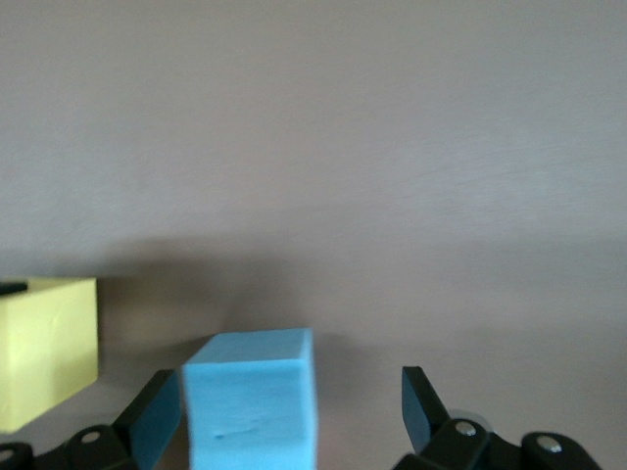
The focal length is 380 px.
Report the depth value at the spot at pixel 228,119. Measure in cm. around 24.0 cm
Estimate how far from the lens the spot at pixel 409,333 is. Measure in cm. around 23.9 cm
Camera distance of the spot at pixel 30,409? Measure in cm. around 18.3 cm
Find which of the spot at pixel 402,448 and the spot at pixel 262,405 lies farther from the camera. the spot at pixel 402,448
What is the distance between the camera and the spot at pixel 426,145? Measure in cm. around 23.7 cm
How far off is the spot at pixel 30,409 from the spot at pixel 426,145? Measure in cm. around 25.8 cm
Tell me how far into the scene the spot at pixel 545,446 sits, measured from the camera. Measure in cm. around 9.4 cm
Quick check: how far is the spot at pixel 409,333 from the spot at pixel 228,119? Measure in cm. around 17.7 cm
